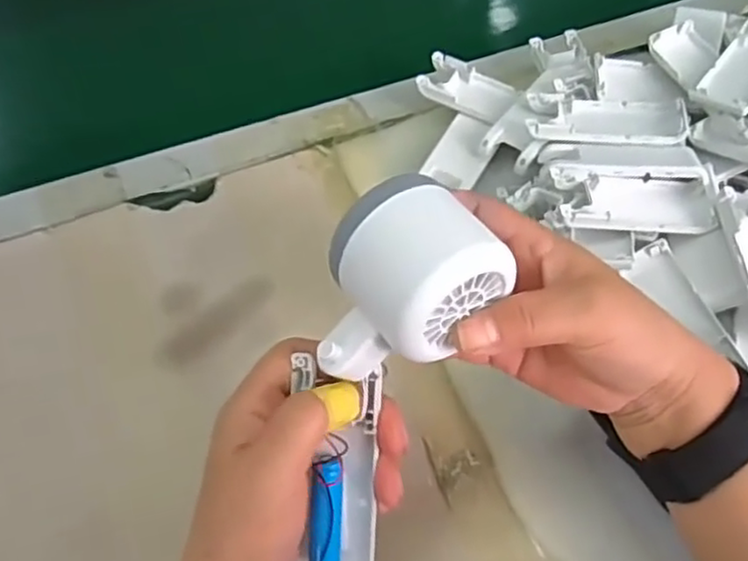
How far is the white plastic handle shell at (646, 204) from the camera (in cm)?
44.7
